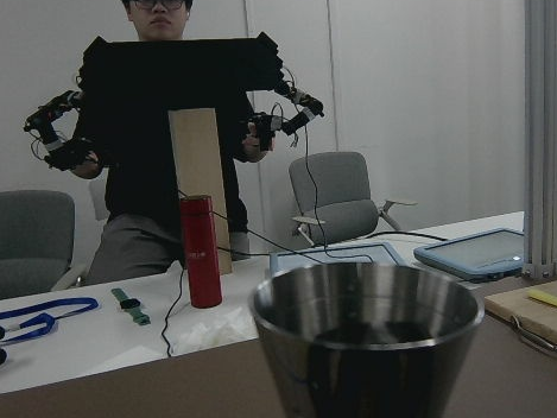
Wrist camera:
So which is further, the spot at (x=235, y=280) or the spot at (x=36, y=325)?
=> The spot at (x=235, y=280).
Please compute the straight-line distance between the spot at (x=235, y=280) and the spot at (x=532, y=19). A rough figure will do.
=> 0.8 m.
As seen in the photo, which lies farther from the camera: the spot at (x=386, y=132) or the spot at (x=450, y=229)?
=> The spot at (x=386, y=132).
